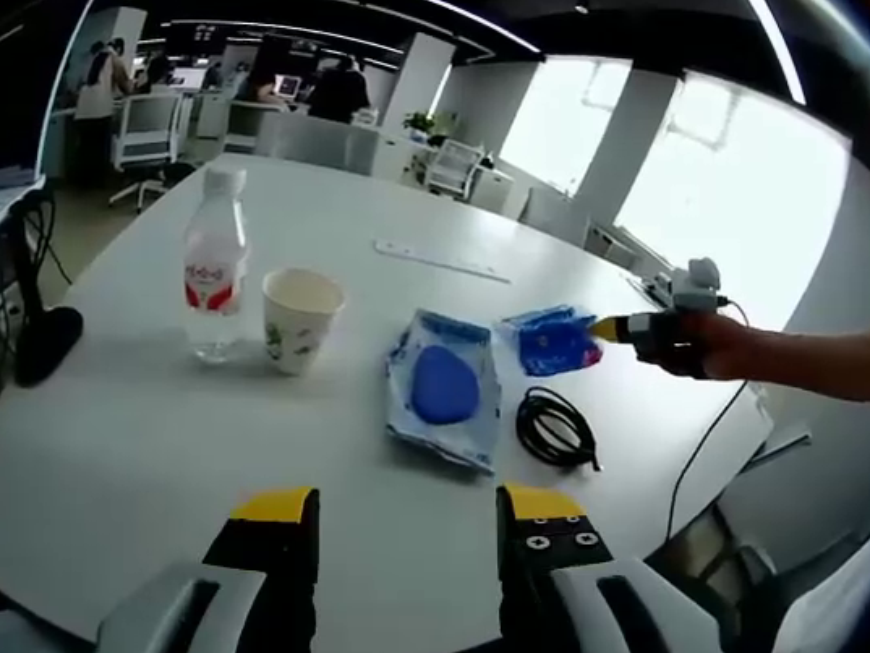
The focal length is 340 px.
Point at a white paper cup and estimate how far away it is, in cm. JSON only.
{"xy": [303, 298], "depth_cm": 30.3}
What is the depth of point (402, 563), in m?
0.20
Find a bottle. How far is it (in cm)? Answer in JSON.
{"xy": [216, 237], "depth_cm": 21.2}
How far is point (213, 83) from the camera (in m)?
3.17
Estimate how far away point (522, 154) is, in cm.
363.3
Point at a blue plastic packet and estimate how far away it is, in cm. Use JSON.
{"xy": [551, 339], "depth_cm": 39.8}
